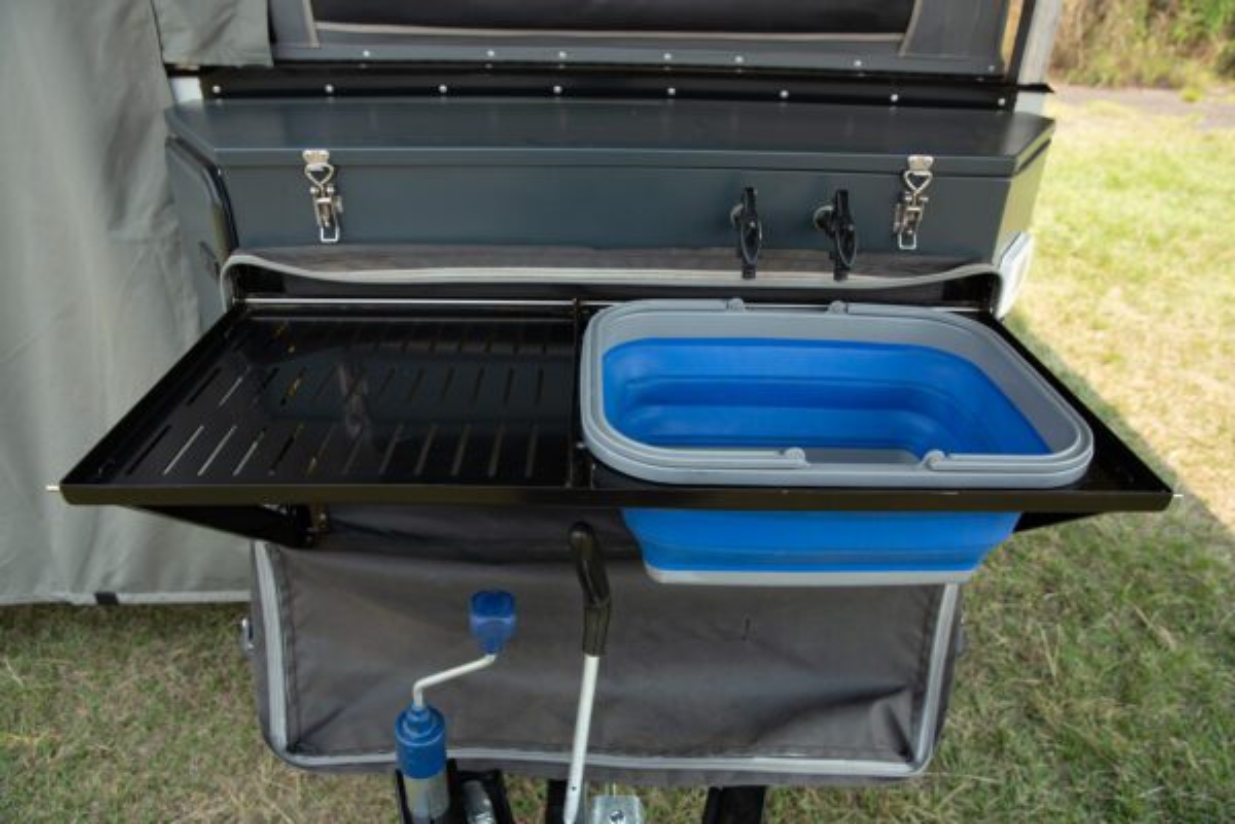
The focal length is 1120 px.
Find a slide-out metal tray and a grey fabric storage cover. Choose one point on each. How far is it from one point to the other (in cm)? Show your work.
Slide-out metal tray: pixel (447, 425), depth ≈ 89.3 cm
Grey fabric storage cover: pixel (649, 676), depth ≈ 111.4 cm
Gap in the image plane ≈ 30.3 cm
Depth gap = 111.4 - 89.3 = 22.1 cm
Distance = sqrt(gap in the image plane^2 + depth gap^2) = sqrt(30.3^2 + 22.1^2) = 37.5 cm
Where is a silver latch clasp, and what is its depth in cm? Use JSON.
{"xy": [912, 202], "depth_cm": 96.8}
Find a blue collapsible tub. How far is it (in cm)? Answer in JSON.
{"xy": [820, 433], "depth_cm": 102.2}
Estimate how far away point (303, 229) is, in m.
0.98
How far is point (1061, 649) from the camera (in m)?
1.47
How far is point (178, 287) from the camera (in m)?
1.22
